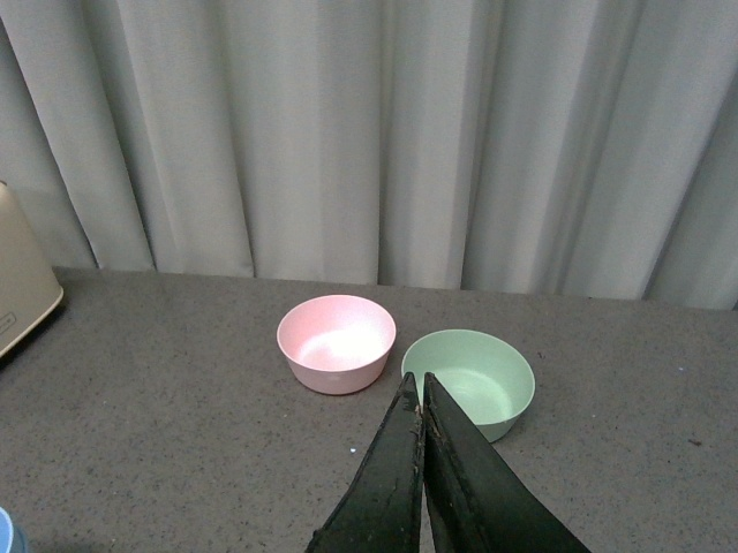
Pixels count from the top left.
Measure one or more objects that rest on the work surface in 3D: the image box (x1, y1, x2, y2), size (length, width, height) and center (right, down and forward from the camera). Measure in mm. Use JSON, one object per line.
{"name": "pink bowl", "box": [277, 295, 396, 395], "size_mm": [117, 116, 46], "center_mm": [-30, 73, 475]}

